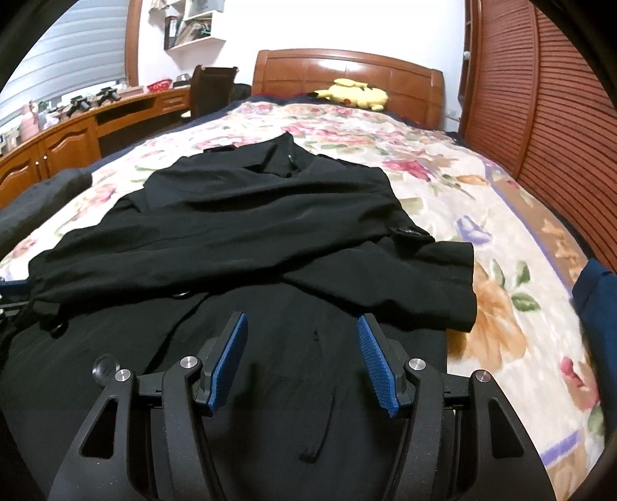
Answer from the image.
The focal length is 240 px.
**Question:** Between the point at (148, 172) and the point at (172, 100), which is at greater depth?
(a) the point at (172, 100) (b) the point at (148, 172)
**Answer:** (a)

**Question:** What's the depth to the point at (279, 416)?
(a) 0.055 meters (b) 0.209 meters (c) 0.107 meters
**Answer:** (c)

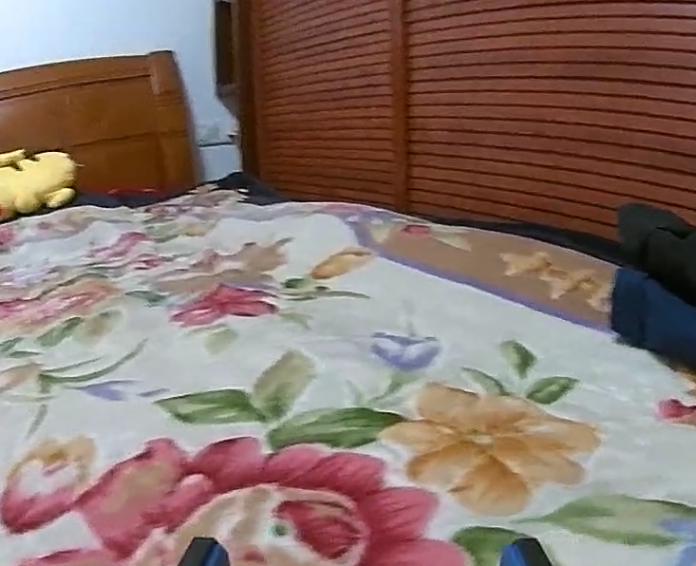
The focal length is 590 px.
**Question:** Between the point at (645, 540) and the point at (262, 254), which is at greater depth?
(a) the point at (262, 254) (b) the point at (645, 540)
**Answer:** (a)

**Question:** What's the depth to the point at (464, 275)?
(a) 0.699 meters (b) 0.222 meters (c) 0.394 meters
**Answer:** (a)

